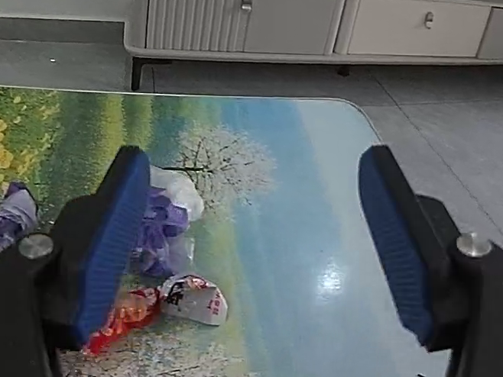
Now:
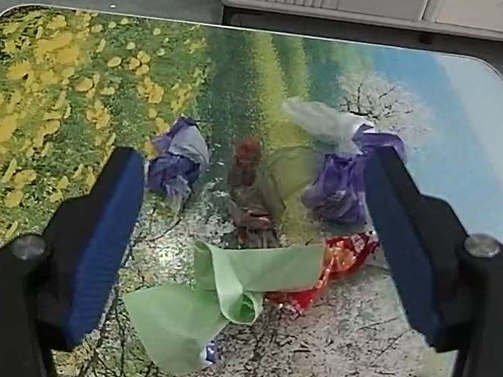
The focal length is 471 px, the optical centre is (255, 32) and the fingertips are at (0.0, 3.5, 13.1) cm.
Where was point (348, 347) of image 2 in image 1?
out of view
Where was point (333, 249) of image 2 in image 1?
[125, 302]
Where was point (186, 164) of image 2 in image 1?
[9, 225]
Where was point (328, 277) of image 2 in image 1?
[123, 326]
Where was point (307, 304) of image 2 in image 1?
[98, 349]
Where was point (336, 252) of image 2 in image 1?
[128, 305]
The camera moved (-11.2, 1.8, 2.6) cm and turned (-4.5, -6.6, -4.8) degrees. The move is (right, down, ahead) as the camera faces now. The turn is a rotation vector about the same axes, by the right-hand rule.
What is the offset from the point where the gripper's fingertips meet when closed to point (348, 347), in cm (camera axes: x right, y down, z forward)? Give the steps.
In image 1: out of view, so can't triangulate
Estimated depth ≈ 22.3 cm
Right of the camera ≈ 5.4 cm
Down from the camera ≈ 18.2 cm
Offset = (right, down, depth) - fingertips = (5.4, 18.2, 22.3) - (0.0, 3.5, 13.1) = (5.4, 14.7, 9.2) cm
Between the fingers? no
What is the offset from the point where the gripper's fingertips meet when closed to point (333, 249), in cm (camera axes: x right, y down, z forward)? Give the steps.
In image 1: (125, 302)
Lens distortion: too large to triangulate
Estimated depth ≈ 25.2 cm
Right of the camera ≈ 4.6 cm
Down from the camera ≈ 12.8 cm
Offset = (right, down, depth) - fingertips = (4.6, 12.8, 25.2) - (0.0, 3.5, 13.1) = (4.6, 9.3, 12.1) cm
Between the fingers? no
